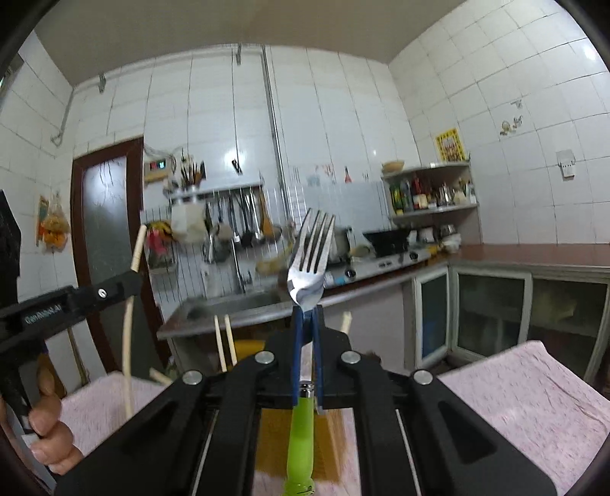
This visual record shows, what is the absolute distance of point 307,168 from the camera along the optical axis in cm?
154.9

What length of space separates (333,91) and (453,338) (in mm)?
2052

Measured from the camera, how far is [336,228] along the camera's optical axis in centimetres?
118.0

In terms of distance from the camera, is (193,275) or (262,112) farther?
(262,112)

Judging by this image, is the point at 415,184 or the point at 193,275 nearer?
the point at 193,275

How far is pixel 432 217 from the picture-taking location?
175.3 cm

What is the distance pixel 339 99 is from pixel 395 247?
4.267 feet

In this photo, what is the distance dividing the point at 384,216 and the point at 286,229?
80.6 cm

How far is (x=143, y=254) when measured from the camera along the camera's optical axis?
3.983ft

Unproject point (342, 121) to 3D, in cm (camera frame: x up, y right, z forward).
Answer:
(102.2, 28.7, 164.5)

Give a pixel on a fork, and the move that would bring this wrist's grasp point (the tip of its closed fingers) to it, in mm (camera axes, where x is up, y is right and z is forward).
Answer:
(311,252), offset (35, 2, 17)

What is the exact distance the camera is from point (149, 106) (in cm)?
117.0

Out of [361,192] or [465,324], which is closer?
[465,324]

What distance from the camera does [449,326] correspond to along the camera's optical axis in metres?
1.227

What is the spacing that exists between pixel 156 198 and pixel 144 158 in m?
0.311

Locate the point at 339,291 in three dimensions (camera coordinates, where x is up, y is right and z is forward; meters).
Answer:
(-0.177, 0.146, 1.004)

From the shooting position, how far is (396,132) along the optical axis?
5.992ft

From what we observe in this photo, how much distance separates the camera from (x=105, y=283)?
11.9 cm
